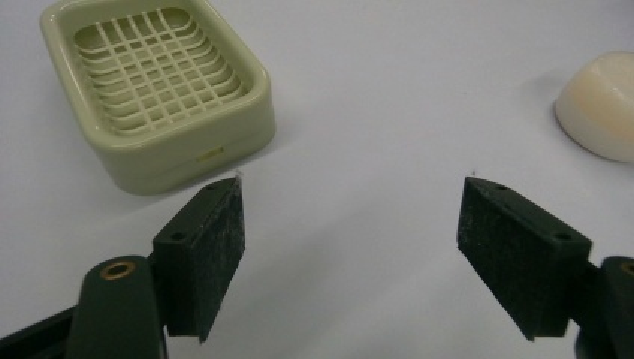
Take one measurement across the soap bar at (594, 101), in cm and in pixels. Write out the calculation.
True size ≈ 5.5 cm
Opposite edges: (594, 60), (594, 153)
Size in the image = 153 - 60 = 93 px
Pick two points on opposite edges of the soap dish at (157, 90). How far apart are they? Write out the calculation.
True size ≈ 8.5 cm
Opposite edges: (76, 113), (241, 38)
Size in the image = √((241 - 76)² + (113 - 38)²) = 181 px
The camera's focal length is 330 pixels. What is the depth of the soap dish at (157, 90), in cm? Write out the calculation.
Distance from the camera = focal length · true size / size in the image = 330 · 8.5 / 181 = 15.5 cm
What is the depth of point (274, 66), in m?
0.212
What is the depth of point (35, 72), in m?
0.191
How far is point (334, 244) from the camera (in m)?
0.147
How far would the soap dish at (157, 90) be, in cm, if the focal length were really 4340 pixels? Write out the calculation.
Distance from the camera = focal length · true size / size in the image = 4340 · 8.5 / 181 = 203.8 cm
